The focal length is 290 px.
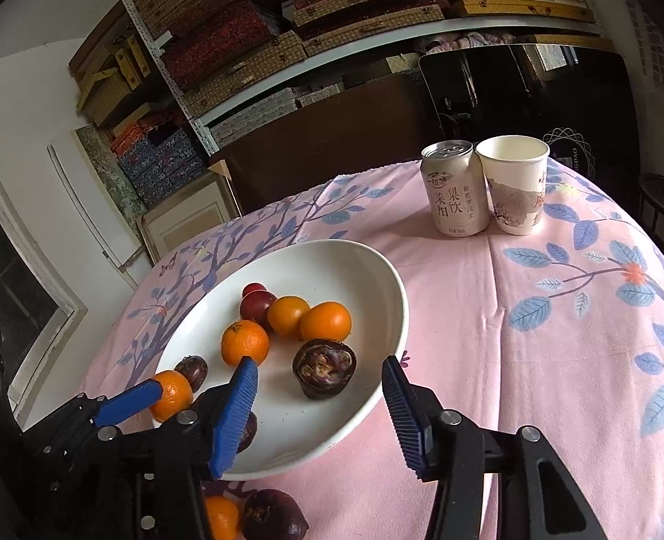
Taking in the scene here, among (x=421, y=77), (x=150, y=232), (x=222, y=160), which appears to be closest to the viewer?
(x=421, y=77)

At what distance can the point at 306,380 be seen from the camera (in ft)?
0.61

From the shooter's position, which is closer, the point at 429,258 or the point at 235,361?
the point at 235,361

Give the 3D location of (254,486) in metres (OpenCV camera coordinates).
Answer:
(-0.054, 0.153, 0.155)

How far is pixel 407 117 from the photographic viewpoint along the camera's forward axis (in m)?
0.90

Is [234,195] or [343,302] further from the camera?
[234,195]

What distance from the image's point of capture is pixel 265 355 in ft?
0.77

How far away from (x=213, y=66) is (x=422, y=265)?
1.10 m

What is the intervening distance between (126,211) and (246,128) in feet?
2.76

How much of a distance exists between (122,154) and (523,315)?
1.78 meters

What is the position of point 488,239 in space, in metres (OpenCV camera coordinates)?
(0.157, -0.033, 0.257)

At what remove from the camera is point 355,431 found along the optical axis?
6.64 inches

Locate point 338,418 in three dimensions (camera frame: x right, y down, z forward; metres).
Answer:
(0.005, 0.097, 0.170)

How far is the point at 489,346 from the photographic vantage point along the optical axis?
0.17m

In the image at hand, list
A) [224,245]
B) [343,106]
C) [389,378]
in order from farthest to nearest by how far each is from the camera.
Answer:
1. [343,106]
2. [224,245]
3. [389,378]

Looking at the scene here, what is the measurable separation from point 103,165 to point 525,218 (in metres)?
1.76

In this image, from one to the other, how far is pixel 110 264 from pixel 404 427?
1.58m

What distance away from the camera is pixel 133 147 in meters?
1.16

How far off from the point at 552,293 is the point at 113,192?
68.76 inches

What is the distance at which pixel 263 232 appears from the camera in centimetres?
47.4

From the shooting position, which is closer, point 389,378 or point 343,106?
point 389,378

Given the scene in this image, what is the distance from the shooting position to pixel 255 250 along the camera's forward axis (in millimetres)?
445

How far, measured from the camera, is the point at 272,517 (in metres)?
0.12
